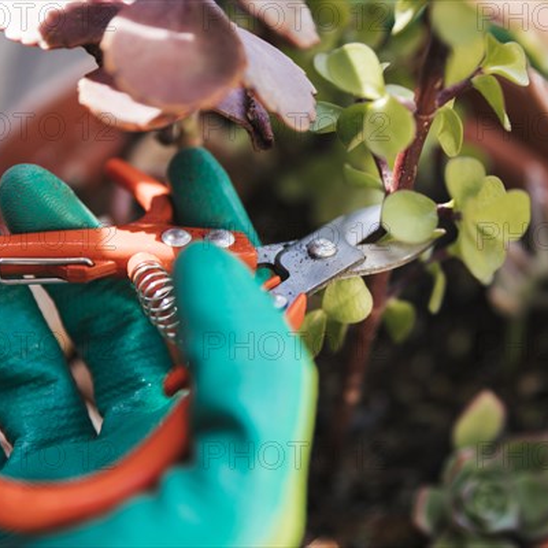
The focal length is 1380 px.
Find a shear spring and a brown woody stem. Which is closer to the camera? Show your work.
Shear spring: pixel (156, 296), depth ≈ 39.8 cm
Brown woody stem: pixel (382, 281), depth ≈ 47.0 cm
Depths: 39.8 < 47.0
Closer: shear spring
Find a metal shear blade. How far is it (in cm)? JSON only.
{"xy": [334, 255], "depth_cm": 43.1}
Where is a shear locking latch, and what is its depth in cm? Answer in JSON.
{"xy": [36, 263], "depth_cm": 41.5}
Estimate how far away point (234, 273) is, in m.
0.362
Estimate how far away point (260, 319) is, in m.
0.358
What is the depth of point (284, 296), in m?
0.413
